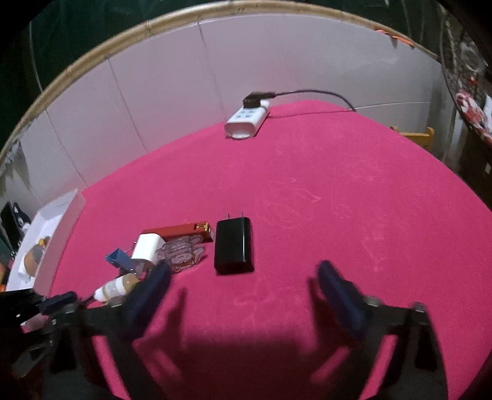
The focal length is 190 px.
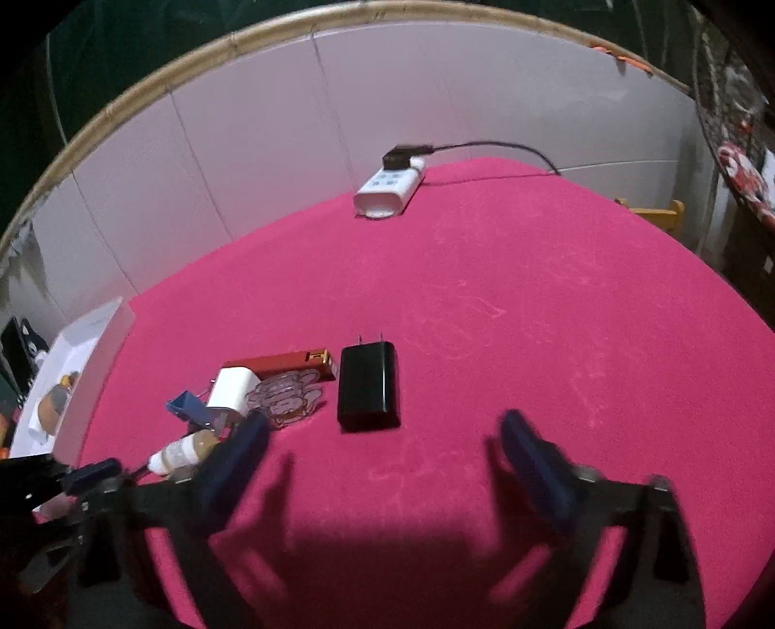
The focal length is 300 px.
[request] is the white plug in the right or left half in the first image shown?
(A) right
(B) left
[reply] B
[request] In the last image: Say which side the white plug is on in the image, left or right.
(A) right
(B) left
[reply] B
